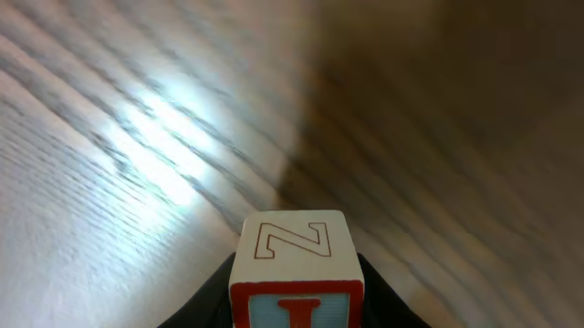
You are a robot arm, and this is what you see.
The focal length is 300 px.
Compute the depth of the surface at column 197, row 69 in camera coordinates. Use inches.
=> 3.7in
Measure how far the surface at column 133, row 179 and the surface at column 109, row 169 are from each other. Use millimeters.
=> 9mm
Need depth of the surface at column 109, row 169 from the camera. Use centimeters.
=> 10.9cm
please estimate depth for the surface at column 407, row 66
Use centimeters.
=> 9.3cm
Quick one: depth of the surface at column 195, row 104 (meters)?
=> 0.099m
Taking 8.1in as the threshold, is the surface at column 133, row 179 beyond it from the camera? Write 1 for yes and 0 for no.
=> 0
